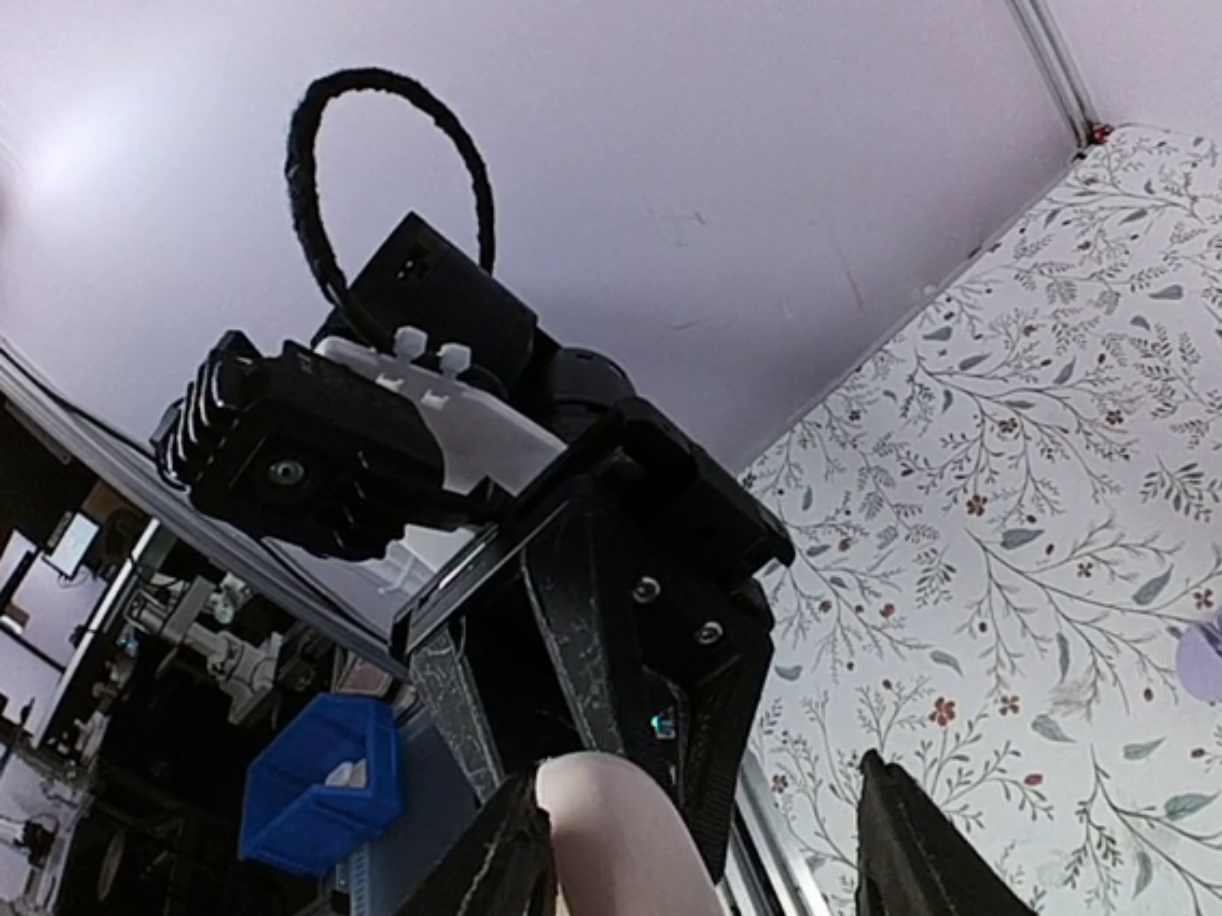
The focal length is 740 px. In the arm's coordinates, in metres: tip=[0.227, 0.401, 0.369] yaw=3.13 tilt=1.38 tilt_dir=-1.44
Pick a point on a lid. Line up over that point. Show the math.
Lid: at (628, 850)
Spot straight below the gripper: below the image
Offset right in the image ≈ -0.019 m
Offset up in the image ≈ -0.002 m
Image right, in the arm's axes = (cos(yaw), sin(yaw)) = (cos(3.13), sin(3.13)) = (-1.000, 0.012)
Image up, in the arm's axes = (-sin(yaw), cos(yaw)) = (-0.012, -1.000)
Move = offset right × image right + offset up × image up = -0.019 × (-1.000, 0.012) + (-0.002) × (-0.012, -1.000) = (0.019, 0.002) m
Goal = tip + move = (0.227, 0.401) + (0.019, 0.002) = (0.246, 0.403) m
Distance to move = √(0.019² + 0.002²) = 0.019 m
Lined up to begin with (within 0.02 m)? 0.019 < 0.02, so yes
